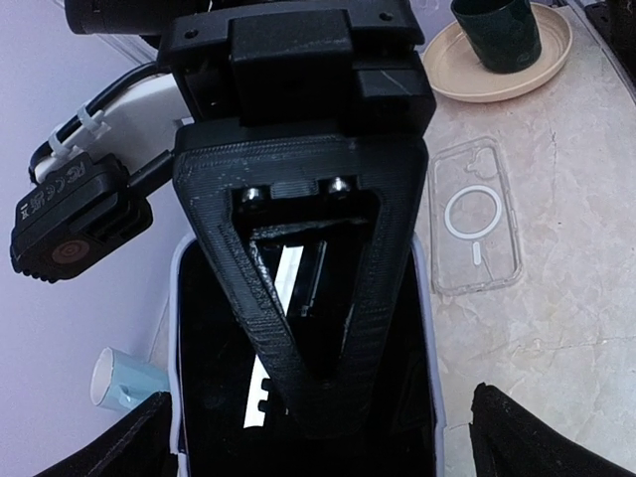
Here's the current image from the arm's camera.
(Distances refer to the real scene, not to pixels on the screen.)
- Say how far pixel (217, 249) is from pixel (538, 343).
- Roughly 22.7 cm.
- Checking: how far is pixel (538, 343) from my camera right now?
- Roughly 20.6 cm.
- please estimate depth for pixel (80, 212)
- Roughly 9.2 cm.
